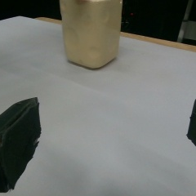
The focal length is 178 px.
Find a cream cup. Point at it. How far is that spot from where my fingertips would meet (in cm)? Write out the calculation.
Where the fingertips would meet: at (110, 108), depth ≈ 11.2 cm
Cream cup: at (91, 32), depth ≈ 26.9 cm
Forward = object depth − fingertip depth = 26.9 − 11.2 = 15.7 cm
Right of the fingertips ≈ -1.5 cm
Down from the fingertips ≈ -10.5 cm
Distance = √(forward² + right² + down²) = √(15.7² + (-1.5)² + (-10.5)²) = 18.9 cm
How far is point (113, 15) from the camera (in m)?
0.28
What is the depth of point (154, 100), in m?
0.25
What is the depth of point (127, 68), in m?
0.32
